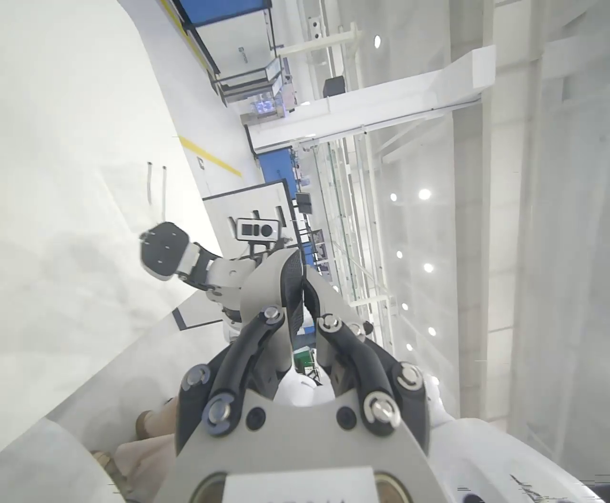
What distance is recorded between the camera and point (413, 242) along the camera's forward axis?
3825mm

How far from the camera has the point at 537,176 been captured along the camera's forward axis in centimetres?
242.9

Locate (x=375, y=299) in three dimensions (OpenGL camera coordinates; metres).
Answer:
(1.656, -0.979, -4.536)

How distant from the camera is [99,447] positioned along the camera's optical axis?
68.3cm

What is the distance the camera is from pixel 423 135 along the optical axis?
10.388ft

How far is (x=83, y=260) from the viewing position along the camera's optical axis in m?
0.247

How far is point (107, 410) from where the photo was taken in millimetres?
731

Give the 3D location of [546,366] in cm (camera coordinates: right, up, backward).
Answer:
(315.2, -141.5, -268.2)

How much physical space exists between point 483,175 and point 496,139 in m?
0.391

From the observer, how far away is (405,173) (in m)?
3.621

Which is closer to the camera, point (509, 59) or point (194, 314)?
point (194, 314)

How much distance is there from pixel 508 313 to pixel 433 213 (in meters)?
1.737

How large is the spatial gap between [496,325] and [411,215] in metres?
2.029

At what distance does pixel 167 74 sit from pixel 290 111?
170.5 cm

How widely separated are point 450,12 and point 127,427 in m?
4.554

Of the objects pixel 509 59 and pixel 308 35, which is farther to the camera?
pixel 308 35

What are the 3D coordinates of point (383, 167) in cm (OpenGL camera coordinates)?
(162.8, 163.3, -401.6)

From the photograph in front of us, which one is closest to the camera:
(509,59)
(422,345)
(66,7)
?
(66,7)

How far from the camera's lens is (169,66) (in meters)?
1.577

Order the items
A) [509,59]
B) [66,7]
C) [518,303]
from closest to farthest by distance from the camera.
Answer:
[66,7]
[509,59]
[518,303]

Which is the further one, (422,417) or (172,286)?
(172,286)

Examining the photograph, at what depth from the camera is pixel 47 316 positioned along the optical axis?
204 millimetres

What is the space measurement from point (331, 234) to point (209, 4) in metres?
3.525
